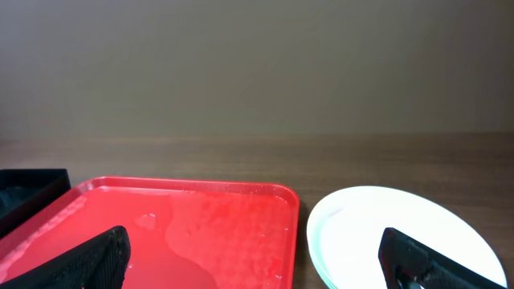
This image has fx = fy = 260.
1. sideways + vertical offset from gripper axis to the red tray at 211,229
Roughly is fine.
6 cm to the left, 18 cm down
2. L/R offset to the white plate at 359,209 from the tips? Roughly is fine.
14 cm to the right
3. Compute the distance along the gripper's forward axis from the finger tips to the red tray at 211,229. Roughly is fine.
~20 cm
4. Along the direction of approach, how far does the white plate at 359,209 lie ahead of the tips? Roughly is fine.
~21 cm
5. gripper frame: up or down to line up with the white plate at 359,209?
down
